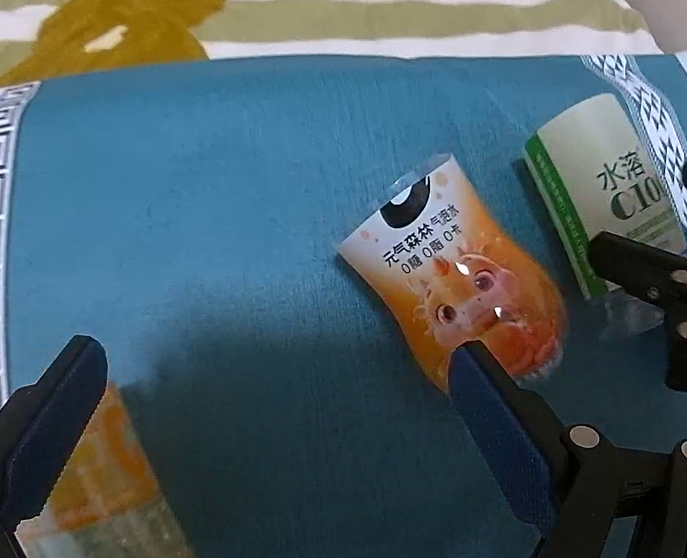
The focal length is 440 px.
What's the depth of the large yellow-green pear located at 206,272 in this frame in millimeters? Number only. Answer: no large yellow-green pear in view
Find an orange dragon-print cup. Give the pixel, then the depth in millimeters. Answer: 464,274, 142 mm
Is a yellow-orange cup in the frame? True or false? Answer: true
How far back from the lens is the blue cloth located at 253,181 in millimeters? Number only. Answer: 193
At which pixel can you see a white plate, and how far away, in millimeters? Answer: no white plate in this image
How far off is the spot at pixel 453,366 from whoever took this picture in millimeters? Number only. Answer: 119
Say how far the spot at pixel 574,217 is from the spot at pixel 482,164. Use millimeters. Number only. Answer: 58
